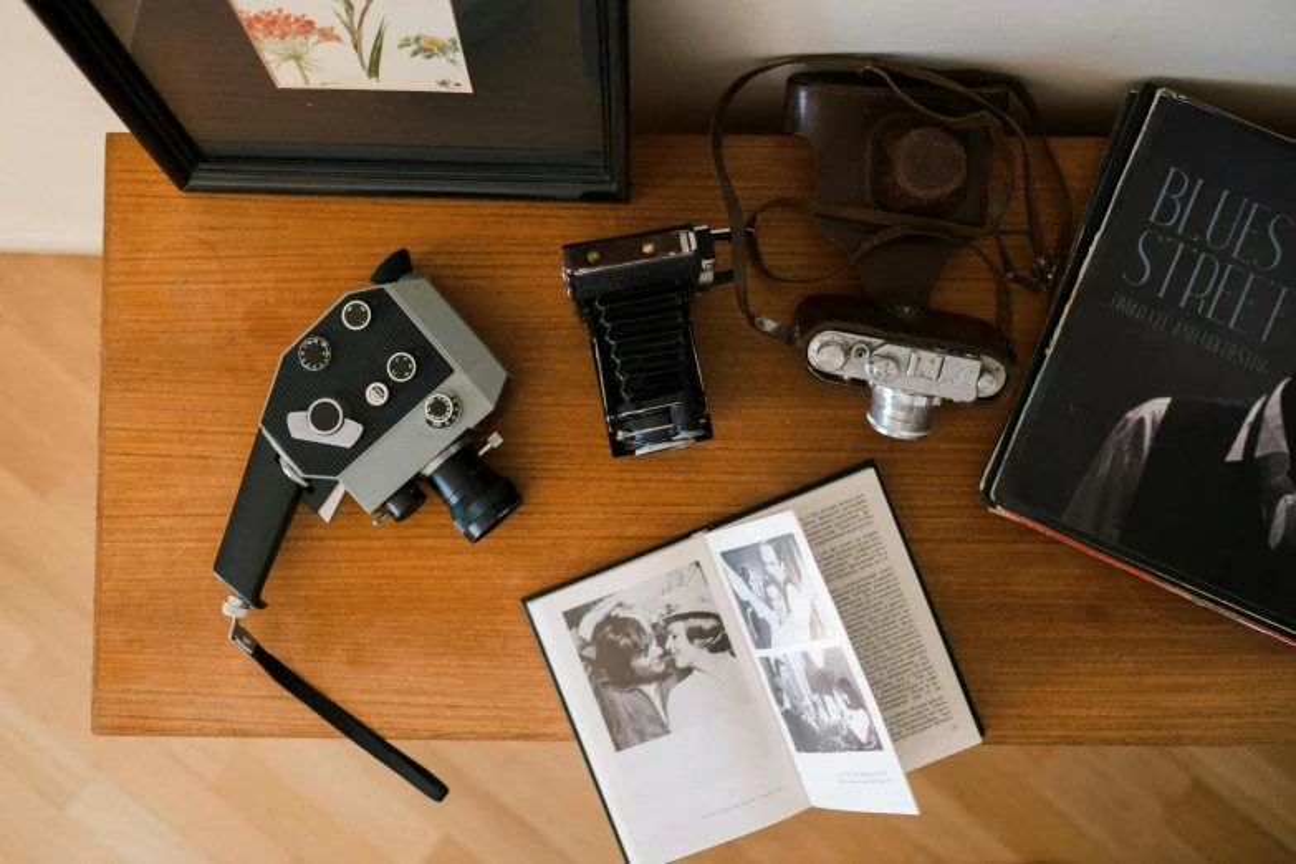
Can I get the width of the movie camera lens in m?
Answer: 0.035 meters
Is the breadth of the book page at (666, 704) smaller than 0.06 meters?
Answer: no
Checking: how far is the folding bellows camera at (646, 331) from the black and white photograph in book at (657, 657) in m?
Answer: 0.214 meters
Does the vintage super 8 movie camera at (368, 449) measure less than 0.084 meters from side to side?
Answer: no
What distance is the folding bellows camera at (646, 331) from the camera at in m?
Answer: 0.706 meters
